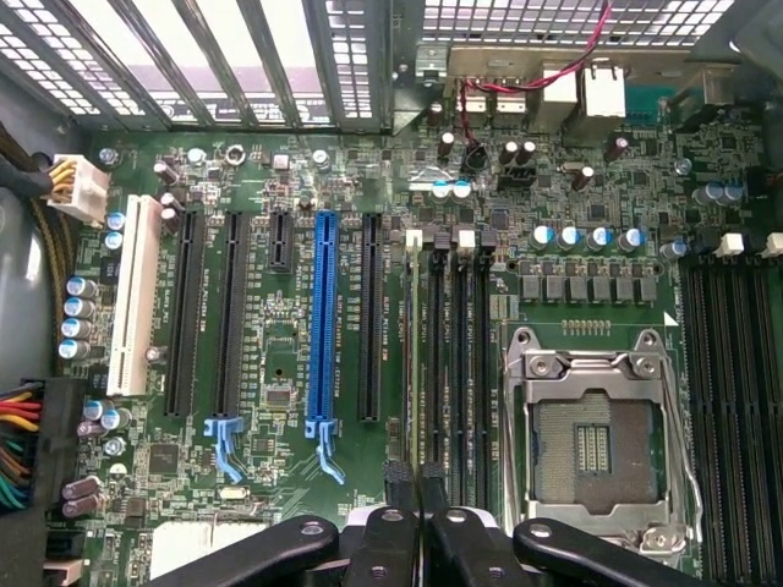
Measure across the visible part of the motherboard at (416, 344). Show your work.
Actual size: about 27.0 cm
Edge pixels: (72, 352), (683, 339)
Size in the image = sqrt((683 - 72)^2 + (352 - 339)^2) = 611 px
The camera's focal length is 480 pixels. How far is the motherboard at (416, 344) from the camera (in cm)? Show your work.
Depth = focal length * actual size / size in the image = 480 * 27.0 / 611 = 21.2 cm
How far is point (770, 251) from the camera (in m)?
0.207
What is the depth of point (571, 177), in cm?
22.8
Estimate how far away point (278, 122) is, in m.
0.225
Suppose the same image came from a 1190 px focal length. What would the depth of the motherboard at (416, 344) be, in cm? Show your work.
Depth = focal length * actual size / size in the image = 1190 * 27.0 / 611 = 52.6 cm
